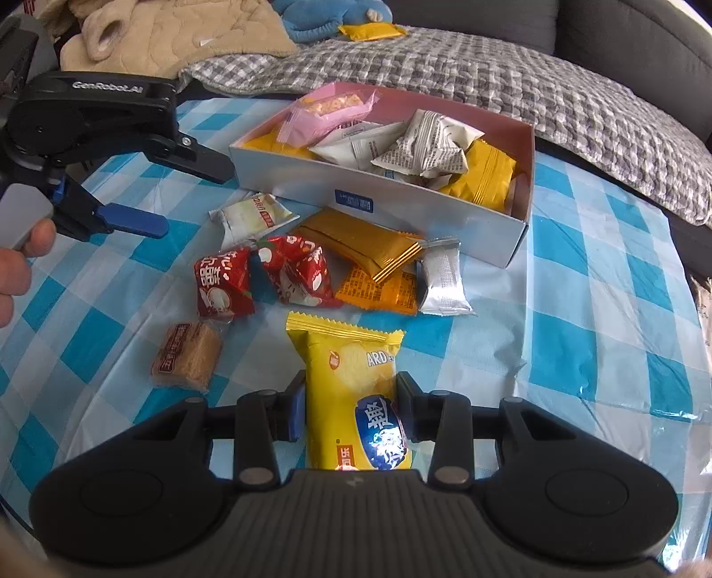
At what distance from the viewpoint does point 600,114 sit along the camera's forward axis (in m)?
0.306

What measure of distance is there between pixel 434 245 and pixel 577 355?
0.410ft

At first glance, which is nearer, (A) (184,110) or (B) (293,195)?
(B) (293,195)

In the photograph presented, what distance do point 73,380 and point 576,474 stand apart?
0.291 meters

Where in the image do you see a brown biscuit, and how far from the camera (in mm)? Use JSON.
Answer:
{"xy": [189, 356], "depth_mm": 171}

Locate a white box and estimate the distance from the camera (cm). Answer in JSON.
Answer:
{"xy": [401, 195], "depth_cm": 22.1}

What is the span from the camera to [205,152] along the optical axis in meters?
0.148

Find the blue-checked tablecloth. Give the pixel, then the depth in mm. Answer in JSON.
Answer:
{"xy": [601, 267], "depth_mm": 229}

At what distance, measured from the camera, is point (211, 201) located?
290 millimetres

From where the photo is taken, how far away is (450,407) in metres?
0.084

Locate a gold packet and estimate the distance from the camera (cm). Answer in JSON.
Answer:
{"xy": [360, 239], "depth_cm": 21.1}

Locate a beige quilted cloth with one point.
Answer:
[178, 35]

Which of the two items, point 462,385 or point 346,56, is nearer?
point 462,385

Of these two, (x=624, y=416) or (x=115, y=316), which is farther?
(x=115, y=316)

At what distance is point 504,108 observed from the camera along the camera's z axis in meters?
0.334

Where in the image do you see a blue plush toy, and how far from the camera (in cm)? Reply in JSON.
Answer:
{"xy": [312, 22], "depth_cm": 54.6}

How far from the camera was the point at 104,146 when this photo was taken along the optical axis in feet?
0.355

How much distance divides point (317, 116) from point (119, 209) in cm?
16.7

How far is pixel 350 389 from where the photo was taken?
0.121 m

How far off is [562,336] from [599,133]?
0.328m

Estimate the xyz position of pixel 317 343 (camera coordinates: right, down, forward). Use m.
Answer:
(-0.014, 0.016, 0.128)

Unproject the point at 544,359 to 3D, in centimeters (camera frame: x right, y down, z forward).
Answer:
(12.2, 3.6, 18.3)

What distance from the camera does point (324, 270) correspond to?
198 mm
